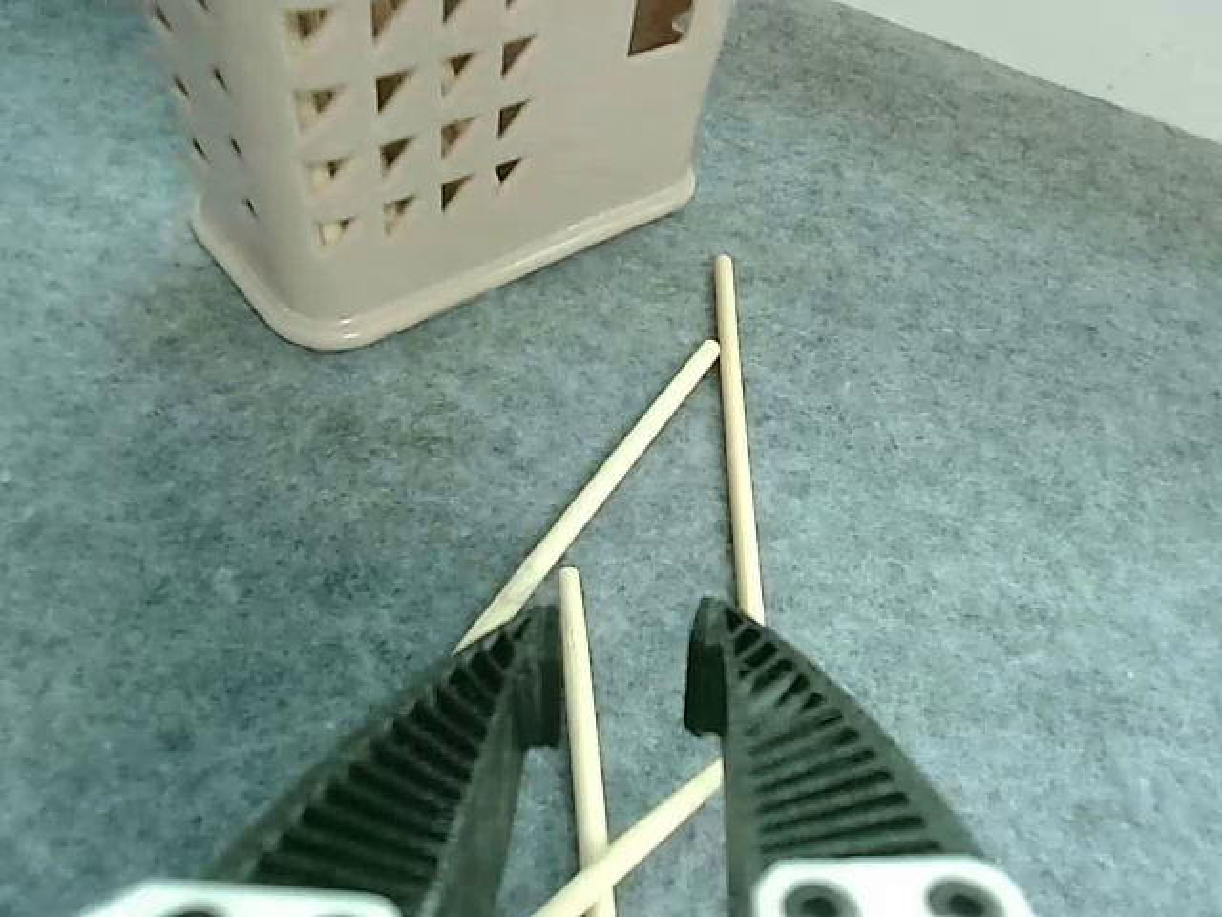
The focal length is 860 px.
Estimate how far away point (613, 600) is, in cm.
20.5
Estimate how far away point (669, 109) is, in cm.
25.9
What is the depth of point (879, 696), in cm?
20.3
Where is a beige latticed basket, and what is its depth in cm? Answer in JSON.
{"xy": [438, 153], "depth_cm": 21.5}
